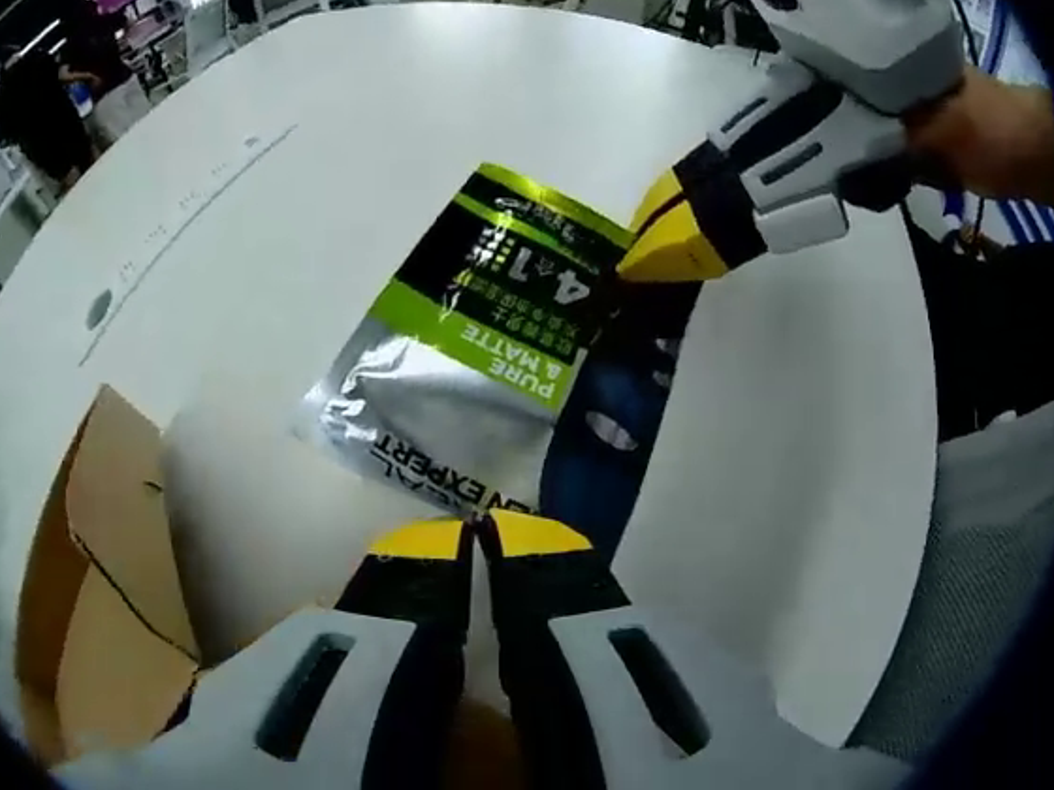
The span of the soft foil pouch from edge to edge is 8.3 cm.
